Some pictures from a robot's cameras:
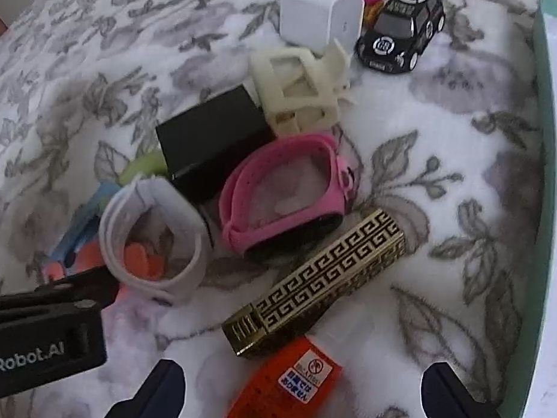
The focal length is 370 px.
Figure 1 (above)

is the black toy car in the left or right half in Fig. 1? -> right
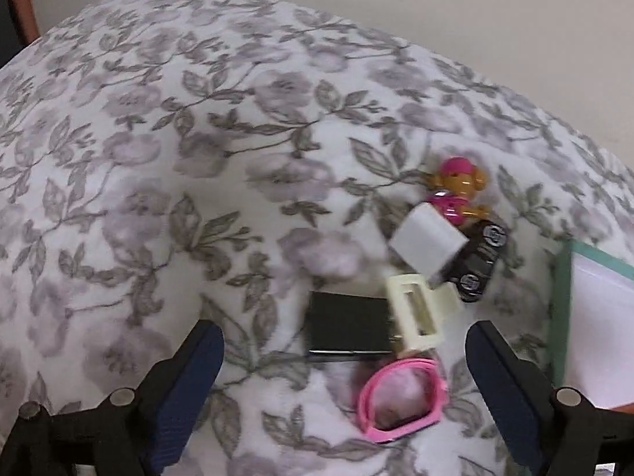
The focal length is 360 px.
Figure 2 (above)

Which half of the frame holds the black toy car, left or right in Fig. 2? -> right
